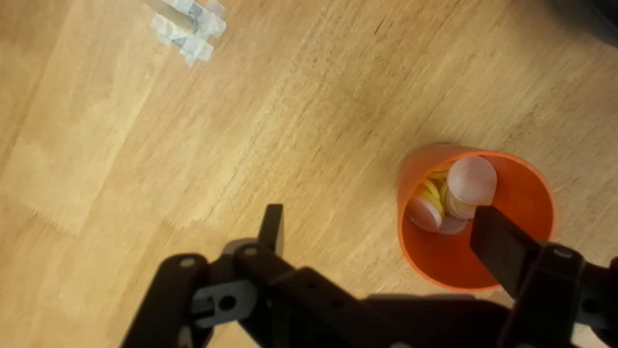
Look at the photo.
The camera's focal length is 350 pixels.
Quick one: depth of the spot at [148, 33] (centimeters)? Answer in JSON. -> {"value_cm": 25.6}
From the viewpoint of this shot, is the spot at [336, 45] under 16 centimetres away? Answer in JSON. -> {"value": false}
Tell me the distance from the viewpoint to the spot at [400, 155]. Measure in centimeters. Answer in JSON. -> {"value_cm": 25.9}
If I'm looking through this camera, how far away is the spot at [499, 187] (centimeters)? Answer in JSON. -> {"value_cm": 22.0}
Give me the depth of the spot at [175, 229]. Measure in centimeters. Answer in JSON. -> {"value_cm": 29.5}
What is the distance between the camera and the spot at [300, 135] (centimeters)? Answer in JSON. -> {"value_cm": 26.3}
